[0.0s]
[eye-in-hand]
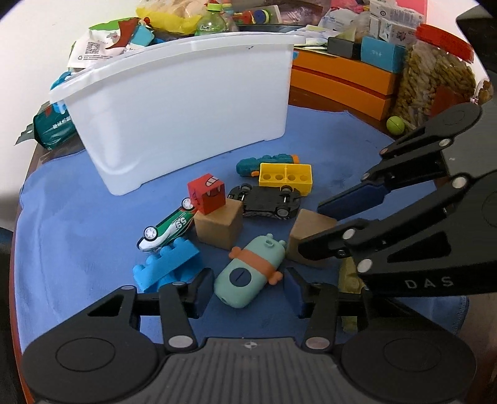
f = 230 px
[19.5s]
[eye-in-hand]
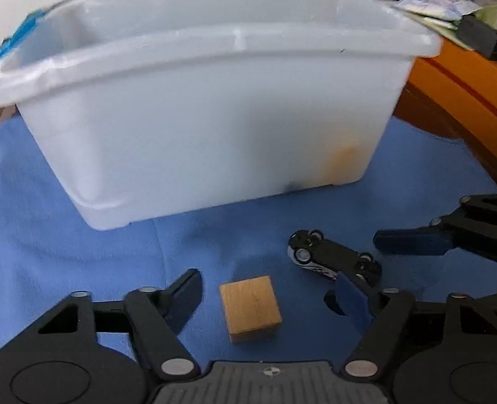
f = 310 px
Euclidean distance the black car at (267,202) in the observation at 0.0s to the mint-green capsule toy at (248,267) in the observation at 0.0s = 2.6 in
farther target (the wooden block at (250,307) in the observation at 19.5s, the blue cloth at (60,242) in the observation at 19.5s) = the blue cloth
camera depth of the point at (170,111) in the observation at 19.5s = 6.1 in
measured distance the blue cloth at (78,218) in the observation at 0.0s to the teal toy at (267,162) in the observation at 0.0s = 8.6 in
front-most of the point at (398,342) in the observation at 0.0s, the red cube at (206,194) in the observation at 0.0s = the point at (398,342) in the observation at 0.0s
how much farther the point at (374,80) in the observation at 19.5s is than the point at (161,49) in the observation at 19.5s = 2.1 in
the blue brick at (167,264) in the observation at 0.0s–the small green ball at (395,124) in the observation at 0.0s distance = 15.7 in
